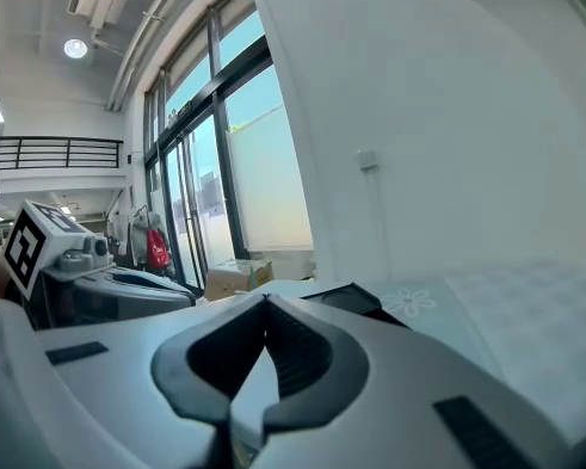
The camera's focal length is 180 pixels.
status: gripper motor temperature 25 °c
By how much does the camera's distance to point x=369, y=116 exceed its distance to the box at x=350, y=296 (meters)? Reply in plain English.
Around 0.27 m deeper.

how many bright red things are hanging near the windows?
there's one bright red thing hanging there.

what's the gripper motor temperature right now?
25 °c

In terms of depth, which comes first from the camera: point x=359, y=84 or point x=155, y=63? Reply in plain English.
It looks like point x=359, y=84 is nearer.

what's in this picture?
a gripper's dark jaws over a pale surface in a bright white room, with tall dark-framed windows, a cardboard box and a railing up on an upper level.

